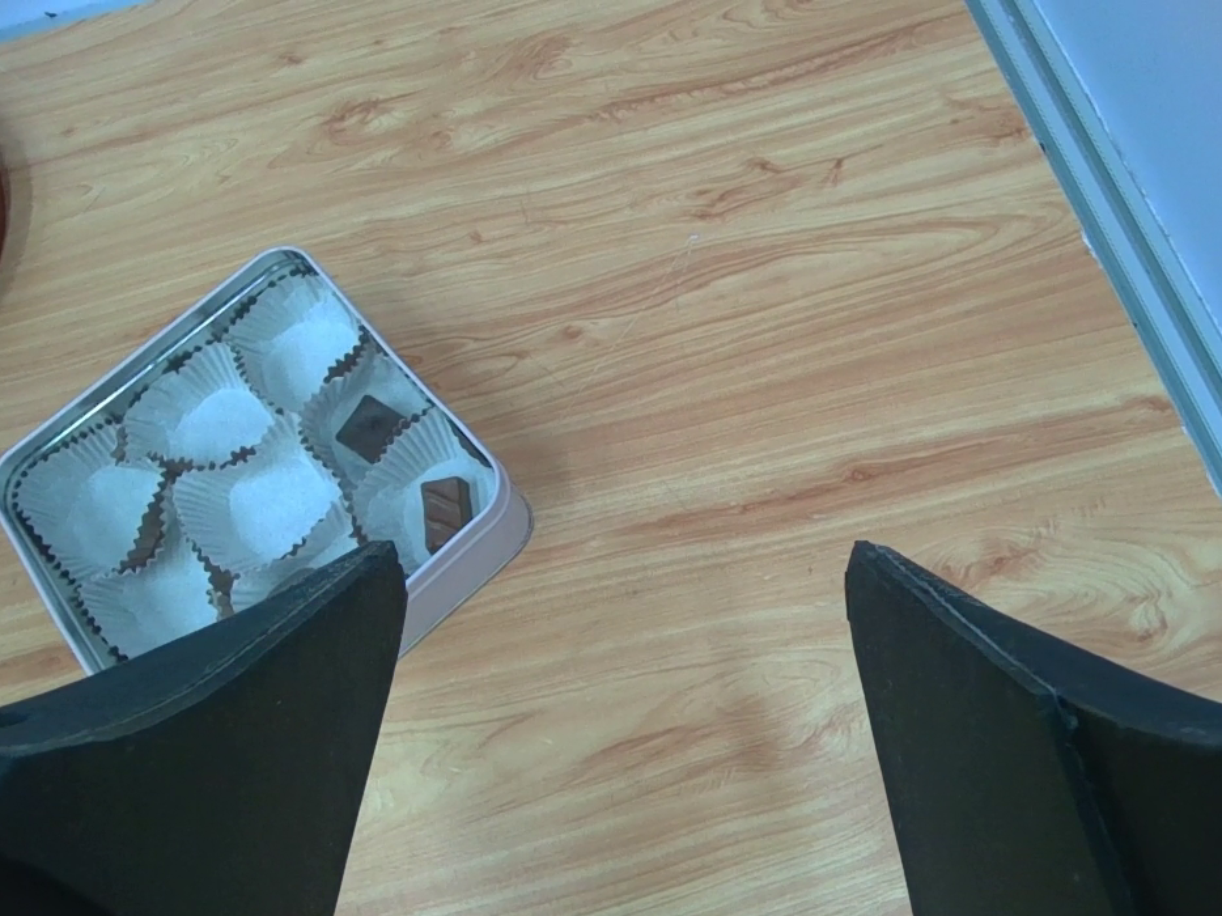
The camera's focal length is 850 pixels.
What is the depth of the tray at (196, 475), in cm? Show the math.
True span ≈ 18.5 cm
Opposite edges: (74, 655), (421, 382)
Span in pixels = √((421 - 74)² + (655 - 382)²) = 442 px
Distance = focal length · true span / span in pixels = 850 · 18.5 / 442 = 35.6 cm
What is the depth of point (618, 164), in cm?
46.9
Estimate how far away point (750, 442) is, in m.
0.402
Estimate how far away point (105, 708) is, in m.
0.077
